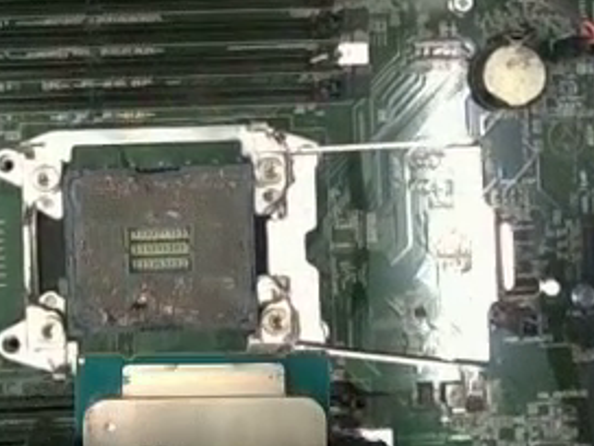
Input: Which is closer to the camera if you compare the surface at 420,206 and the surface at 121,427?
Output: surface at 121,427
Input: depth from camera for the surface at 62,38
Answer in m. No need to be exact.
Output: 0.26
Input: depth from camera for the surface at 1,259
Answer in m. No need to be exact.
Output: 0.26
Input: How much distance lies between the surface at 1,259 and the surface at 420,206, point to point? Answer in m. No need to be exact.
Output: 0.13
